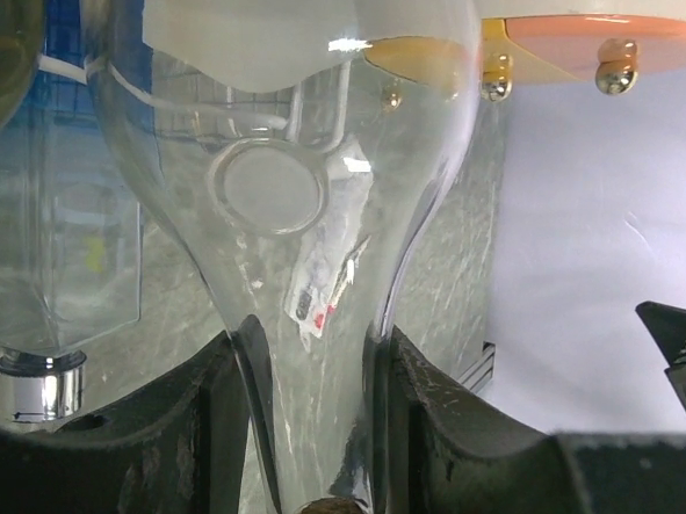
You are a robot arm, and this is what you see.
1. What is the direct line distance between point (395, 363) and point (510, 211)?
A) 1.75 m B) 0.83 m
B)
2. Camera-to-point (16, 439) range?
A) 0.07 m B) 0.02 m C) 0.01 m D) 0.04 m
D)
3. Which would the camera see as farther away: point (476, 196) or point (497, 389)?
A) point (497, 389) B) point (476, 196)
A)
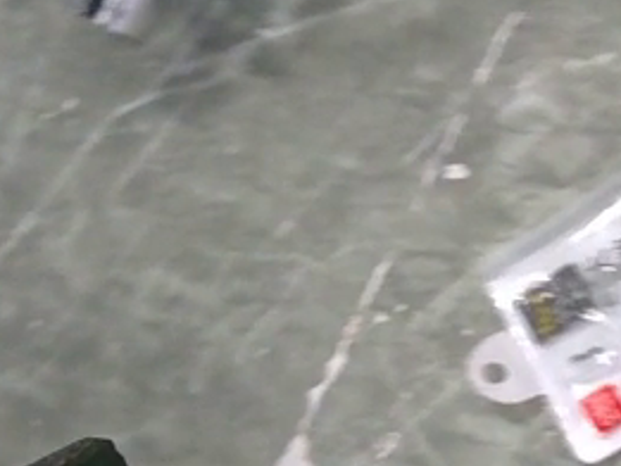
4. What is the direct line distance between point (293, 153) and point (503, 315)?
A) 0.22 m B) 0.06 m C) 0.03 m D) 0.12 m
D)
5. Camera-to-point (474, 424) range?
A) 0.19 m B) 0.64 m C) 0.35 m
C)
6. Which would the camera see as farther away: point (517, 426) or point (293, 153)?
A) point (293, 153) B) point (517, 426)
A)
